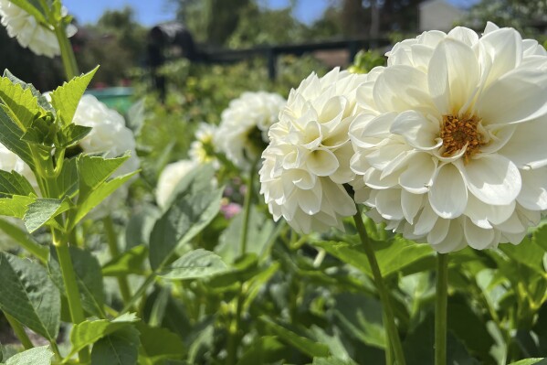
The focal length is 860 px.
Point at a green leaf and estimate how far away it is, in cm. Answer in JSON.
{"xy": [383, 253], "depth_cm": 58.6}
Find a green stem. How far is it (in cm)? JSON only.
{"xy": [247, 208], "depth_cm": 80.5}
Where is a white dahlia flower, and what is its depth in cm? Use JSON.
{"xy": [312, 155], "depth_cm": 50.6}
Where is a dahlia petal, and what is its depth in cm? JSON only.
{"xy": [451, 76], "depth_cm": 46.4}
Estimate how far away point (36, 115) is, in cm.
49.5
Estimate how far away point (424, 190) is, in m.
0.450
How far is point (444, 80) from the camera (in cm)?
45.7
